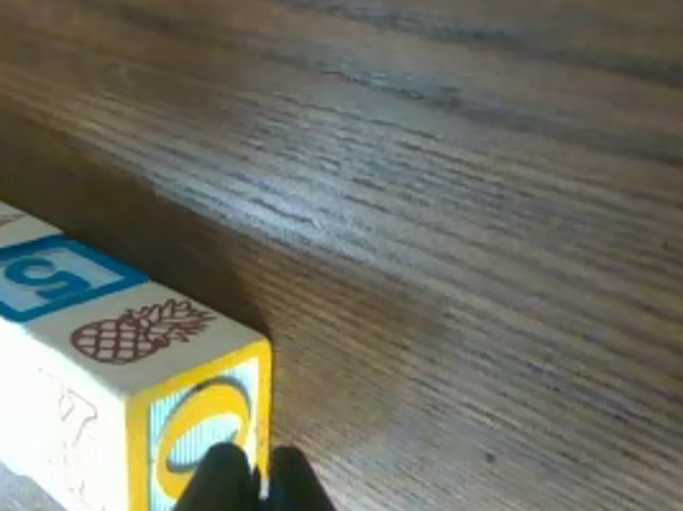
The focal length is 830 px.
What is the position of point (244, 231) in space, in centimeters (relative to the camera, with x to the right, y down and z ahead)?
(-1.6, -0.4, 13.7)

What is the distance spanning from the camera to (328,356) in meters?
0.13

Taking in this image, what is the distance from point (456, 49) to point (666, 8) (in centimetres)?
2.5

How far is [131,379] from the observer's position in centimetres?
12.3

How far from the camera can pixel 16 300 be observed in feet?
0.47

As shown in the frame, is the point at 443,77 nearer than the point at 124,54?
Yes

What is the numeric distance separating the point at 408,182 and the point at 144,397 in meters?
0.05

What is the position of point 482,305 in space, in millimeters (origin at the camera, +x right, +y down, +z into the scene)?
(18, 6, 111)

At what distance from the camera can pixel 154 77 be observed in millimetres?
143

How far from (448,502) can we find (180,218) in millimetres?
65

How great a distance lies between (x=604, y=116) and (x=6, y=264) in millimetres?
113

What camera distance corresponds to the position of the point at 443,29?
0.10m

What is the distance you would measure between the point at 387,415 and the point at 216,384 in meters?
0.03

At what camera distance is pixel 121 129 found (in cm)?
15.3

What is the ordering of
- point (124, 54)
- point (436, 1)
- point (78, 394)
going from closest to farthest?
point (436, 1)
point (78, 394)
point (124, 54)

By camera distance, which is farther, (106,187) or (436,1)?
(106,187)

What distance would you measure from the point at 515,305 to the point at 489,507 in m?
0.03

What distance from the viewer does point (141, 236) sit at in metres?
0.16

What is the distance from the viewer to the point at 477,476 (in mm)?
119

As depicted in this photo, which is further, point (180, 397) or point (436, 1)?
point (180, 397)

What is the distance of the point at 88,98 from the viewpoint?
157 mm

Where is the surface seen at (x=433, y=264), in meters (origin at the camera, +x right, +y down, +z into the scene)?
(0.012, 0.001, 0.114)

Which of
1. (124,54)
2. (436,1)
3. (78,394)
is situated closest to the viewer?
(436,1)
